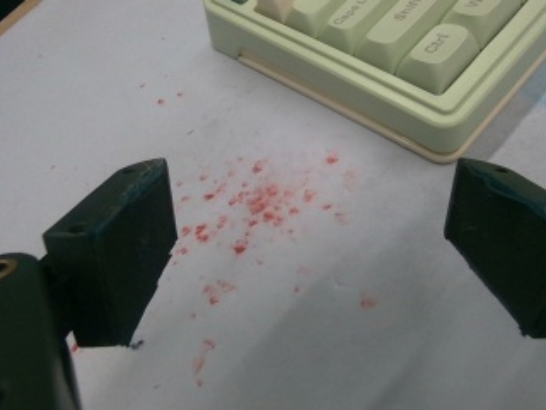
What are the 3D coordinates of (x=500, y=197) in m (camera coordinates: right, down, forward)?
(0.051, -0.002, 0.079)

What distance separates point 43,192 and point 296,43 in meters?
0.156

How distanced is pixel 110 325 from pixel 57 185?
157 mm

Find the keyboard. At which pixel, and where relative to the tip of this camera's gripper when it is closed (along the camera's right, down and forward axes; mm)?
[406,69], offset (35, -41, 15)

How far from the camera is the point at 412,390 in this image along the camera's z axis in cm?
10.2

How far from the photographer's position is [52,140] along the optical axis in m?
0.226

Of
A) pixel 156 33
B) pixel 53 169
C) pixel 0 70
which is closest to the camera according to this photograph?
pixel 53 169

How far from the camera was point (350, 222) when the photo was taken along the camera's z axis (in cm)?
13.2

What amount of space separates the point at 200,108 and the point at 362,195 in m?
0.100

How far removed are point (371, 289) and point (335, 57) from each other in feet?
0.281

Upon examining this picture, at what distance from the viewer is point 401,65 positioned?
0.407ft

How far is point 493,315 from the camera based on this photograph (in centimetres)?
10.2

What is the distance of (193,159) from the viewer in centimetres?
17.6

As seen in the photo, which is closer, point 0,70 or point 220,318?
point 220,318

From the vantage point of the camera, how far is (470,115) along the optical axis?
11.4cm

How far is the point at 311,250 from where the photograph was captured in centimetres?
13.3

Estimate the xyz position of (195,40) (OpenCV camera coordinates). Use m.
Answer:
(-0.046, -0.098, 0.222)

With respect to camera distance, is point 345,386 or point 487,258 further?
point 345,386
